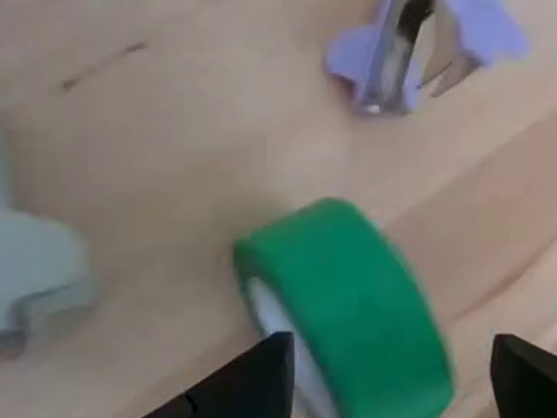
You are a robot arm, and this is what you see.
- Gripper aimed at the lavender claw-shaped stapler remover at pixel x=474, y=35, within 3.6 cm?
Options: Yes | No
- No
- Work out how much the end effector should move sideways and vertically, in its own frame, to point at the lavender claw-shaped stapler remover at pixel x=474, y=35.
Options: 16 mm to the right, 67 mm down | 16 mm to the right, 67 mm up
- 16 mm to the right, 67 mm up
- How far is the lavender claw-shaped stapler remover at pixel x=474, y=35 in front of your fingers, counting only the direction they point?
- 24 mm
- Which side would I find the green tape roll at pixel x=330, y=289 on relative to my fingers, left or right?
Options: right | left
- left
